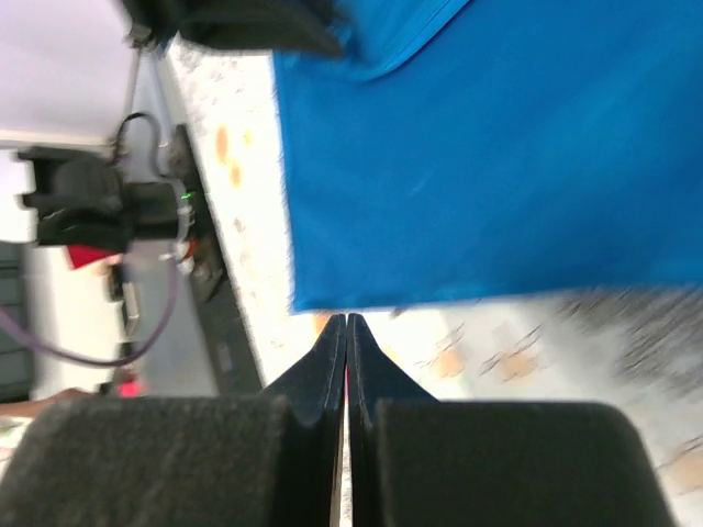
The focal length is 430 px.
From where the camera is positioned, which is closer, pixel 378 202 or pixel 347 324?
pixel 347 324

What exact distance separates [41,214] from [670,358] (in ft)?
1.391

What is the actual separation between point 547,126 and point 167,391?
0.641 m

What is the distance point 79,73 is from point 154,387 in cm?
48.9

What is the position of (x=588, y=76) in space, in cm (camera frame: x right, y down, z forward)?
(7.8, -6.4, 14.2)

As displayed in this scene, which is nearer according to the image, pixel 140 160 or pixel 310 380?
pixel 310 380

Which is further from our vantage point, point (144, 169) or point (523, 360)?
point (144, 169)

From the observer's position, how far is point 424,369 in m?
0.213

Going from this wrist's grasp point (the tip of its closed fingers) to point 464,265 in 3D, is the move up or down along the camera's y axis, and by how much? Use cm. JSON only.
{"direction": "up", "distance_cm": 2.0}

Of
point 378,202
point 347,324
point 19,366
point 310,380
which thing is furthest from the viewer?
point 19,366

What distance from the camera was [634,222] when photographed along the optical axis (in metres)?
0.135

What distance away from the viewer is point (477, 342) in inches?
7.38

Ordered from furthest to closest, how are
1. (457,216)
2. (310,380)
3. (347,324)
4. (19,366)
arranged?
(19,366), (457,216), (347,324), (310,380)

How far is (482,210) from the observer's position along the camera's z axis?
17.7 cm

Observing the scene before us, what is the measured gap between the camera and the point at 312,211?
277 mm

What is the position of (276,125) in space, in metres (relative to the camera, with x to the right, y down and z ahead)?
(-0.054, -0.102, 0.309)

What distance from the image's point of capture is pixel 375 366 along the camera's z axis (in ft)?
0.317

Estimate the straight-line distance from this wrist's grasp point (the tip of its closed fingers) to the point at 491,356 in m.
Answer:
0.071

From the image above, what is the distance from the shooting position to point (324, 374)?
9.1 cm

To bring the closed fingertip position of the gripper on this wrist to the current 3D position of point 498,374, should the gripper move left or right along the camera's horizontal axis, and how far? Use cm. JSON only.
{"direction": "right", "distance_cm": 6.3}

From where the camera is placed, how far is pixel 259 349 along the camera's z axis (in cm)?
36.4

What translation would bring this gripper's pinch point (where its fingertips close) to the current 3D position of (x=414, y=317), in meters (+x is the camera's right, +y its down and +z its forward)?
(0.033, 0.006, 0.067)

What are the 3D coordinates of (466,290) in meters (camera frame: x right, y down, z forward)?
(0.049, 0.009, 0.184)

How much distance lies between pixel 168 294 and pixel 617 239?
55.8 centimetres

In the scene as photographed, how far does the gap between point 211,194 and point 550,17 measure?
0.345 metres

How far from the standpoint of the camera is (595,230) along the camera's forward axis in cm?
14.4

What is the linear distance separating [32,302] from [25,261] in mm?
213
